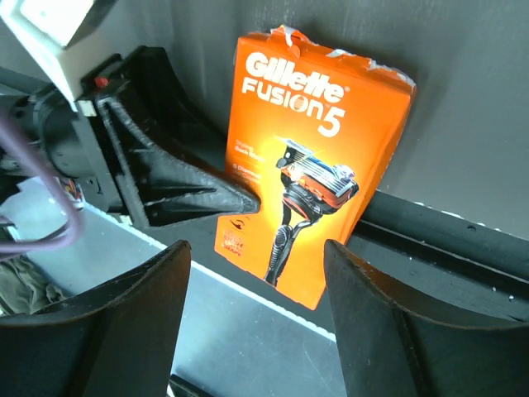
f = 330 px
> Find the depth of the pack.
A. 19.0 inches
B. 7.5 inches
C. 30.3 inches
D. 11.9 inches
B. 7.5 inches
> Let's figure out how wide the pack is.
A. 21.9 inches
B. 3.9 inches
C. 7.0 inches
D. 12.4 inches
B. 3.9 inches
